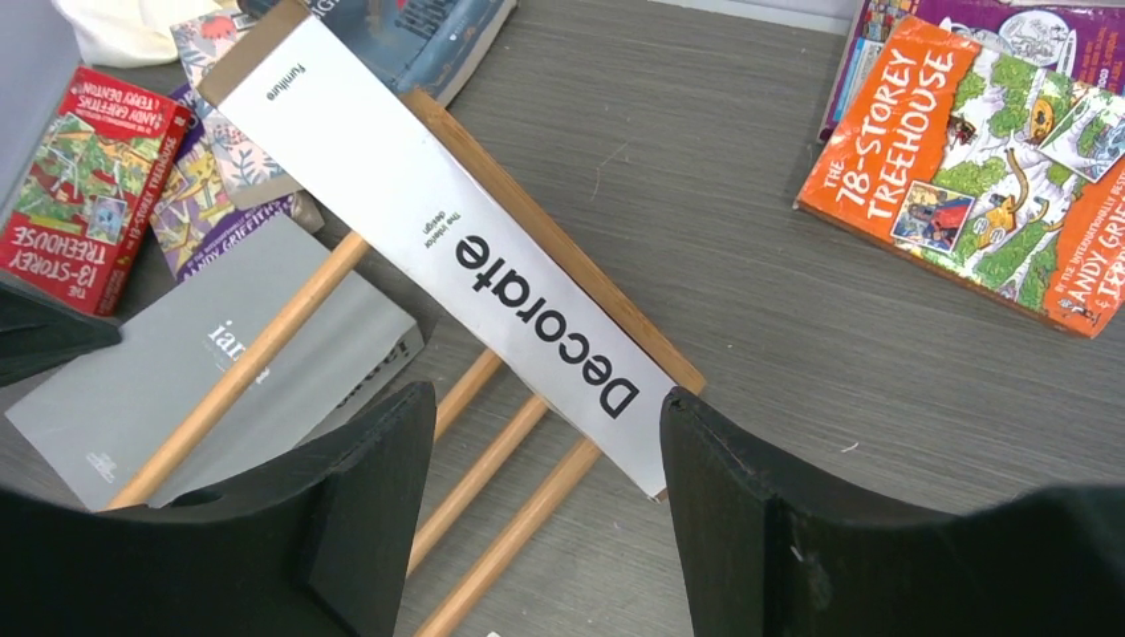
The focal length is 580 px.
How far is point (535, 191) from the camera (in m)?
0.461
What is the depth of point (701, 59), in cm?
46.3
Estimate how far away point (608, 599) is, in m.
0.383
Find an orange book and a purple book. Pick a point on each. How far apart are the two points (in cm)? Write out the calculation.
Orange book: at (970, 171), depth: about 36.3 cm
Purple book: at (1056, 36), depth: about 38.3 cm
Offset in the image plane: about 12.0 cm
Depth offset = 38.3 - 36.3 = 2.0 cm
Straight-line distance = sqrt(offset in the image plane^2 + depth offset^2) = sqrt(12.0^2 + 2.0^2) = 12.2 cm
